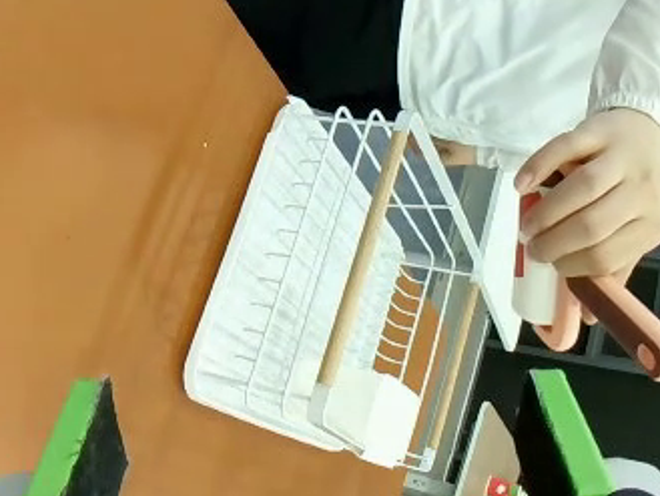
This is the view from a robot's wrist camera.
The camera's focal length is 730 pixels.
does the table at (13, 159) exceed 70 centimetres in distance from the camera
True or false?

false

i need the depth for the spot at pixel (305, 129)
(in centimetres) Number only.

74.3

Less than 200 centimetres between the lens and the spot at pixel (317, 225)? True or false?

true

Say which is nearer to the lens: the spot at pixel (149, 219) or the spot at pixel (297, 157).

spot at pixel (149, 219)

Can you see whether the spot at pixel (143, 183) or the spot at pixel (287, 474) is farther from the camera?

spot at pixel (287, 474)

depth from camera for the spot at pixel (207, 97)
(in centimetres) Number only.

60.2

